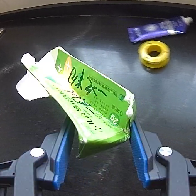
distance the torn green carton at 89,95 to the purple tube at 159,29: 28.9 cm
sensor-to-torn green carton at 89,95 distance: 13.0 cm
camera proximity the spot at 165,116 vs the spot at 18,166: the spot at 18,166
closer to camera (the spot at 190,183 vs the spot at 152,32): the spot at 190,183
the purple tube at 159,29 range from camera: 33.6 cm
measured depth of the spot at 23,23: 55.3 cm
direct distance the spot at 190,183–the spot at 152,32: 33.5 cm
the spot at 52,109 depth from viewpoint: 32.8 cm
